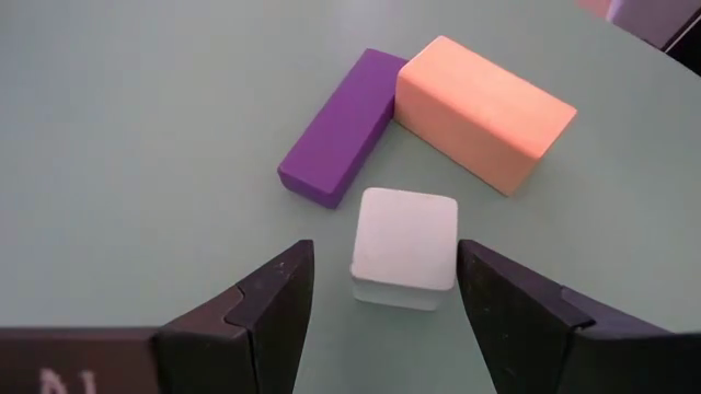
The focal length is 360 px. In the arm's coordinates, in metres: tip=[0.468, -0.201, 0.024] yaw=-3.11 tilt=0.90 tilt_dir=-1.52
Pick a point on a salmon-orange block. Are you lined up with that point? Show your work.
Salmon-orange block: at (489, 109)
Going straight down, the gripper lands at: (386, 262)
Gap right in the image ≈ 0.038 m
Gap up in the image ≈ 0.050 m
Image right, in the arm's axes = (cos(yaw), sin(yaw)) = (cos(-3.11), sin(-3.11)) = (-1.000, -0.032)
Image up, in the arm's axes = (-sin(yaw), cos(yaw)) = (0.032, -1.000)
Move = gap right · image right + gap up · image up = 0.038 · (-1.000, -0.032) + 0.050 · (0.032, -1.000) = (-0.036, -0.051) m
Target = tip + move = (0.468, -0.201) + (-0.036, -0.051) = (0.432, -0.252) m
Length of the move = √((-0.036)² + (-0.051)²) = 0.062 m
Lined up (within 0.02 m)? 0.062 ≥ 0.02, so no
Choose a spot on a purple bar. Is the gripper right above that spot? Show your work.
Purple bar: at (341, 125)
Going straight down, the gripper lands at: (386, 262)
Gap right in the image ≈ -0.015 m
Gap up in the image ≈ 0.058 m
Image right, in the arm's axes = (cos(yaw), sin(yaw)) = (cos(-3.11), sin(-3.11)) = (-1.000, -0.032)
Image up, in the arm's axes = (-sin(yaw), cos(yaw)) = (0.032, -1.000)
Move = gap right · image right + gap up · image up = -0.015 · (-1.000, -0.032) + 0.058 · (0.032, -1.000) = (0.017, -0.058) m
Target = tip + move = (0.468, -0.201) + (0.017, -0.058) = (0.485, -0.259) m
Length of the move = √(0.017² + (-0.058)²) = 0.060 m
Lined up (within 0.02 m)? 0.060 ≥ 0.02, so no
